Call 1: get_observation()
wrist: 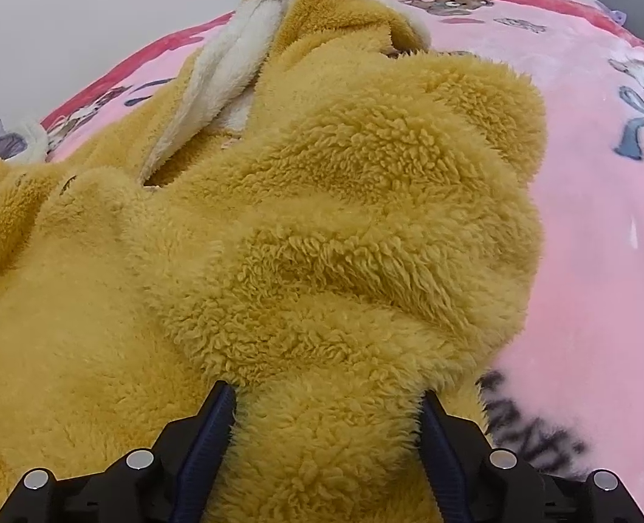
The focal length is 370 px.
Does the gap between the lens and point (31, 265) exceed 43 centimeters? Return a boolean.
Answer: False
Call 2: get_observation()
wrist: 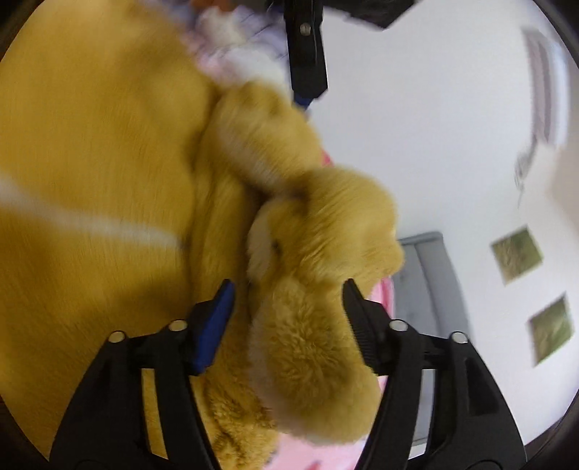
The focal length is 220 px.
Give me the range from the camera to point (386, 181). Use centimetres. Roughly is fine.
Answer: 129 centimeters
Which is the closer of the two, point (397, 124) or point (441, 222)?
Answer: Point (397, 124)
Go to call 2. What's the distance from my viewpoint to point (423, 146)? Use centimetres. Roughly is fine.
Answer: 107 centimeters
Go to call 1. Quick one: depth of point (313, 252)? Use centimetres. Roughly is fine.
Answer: 11 centimeters
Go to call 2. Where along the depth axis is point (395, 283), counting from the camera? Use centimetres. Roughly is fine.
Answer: 144 centimeters
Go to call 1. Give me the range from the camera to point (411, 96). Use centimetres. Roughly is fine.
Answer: 12 centimeters
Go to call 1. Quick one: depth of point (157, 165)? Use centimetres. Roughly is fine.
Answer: 25 centimeters
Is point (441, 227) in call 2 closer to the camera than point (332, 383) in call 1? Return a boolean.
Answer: False
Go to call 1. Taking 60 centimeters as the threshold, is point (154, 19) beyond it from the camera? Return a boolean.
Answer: True
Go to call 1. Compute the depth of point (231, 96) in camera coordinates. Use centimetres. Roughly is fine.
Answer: 31 centimeters
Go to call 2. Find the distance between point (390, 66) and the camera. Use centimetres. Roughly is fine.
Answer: 77 centimeters
